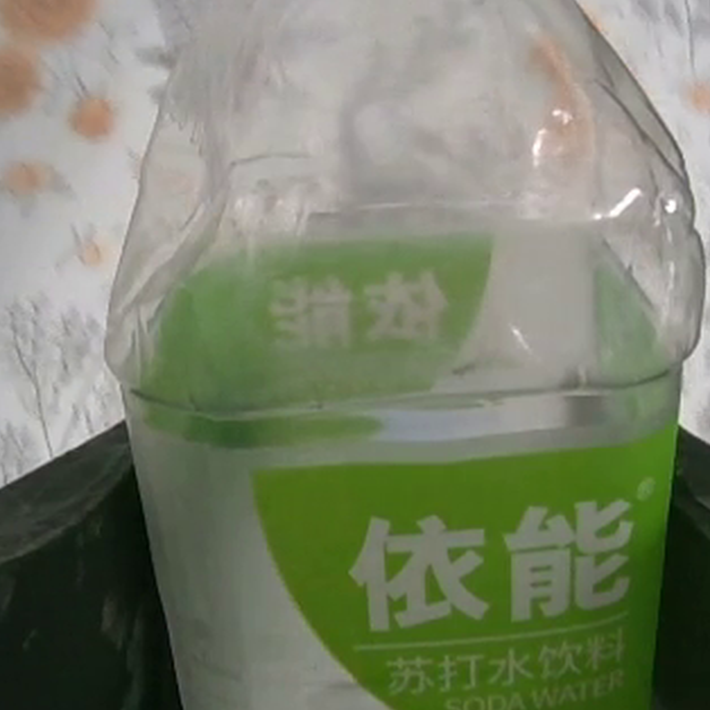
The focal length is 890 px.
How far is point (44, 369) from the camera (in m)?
0.349
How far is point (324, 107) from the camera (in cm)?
8.2
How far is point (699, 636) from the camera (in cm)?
8.1
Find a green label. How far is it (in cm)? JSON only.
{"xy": [485, 589], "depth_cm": 7.9}
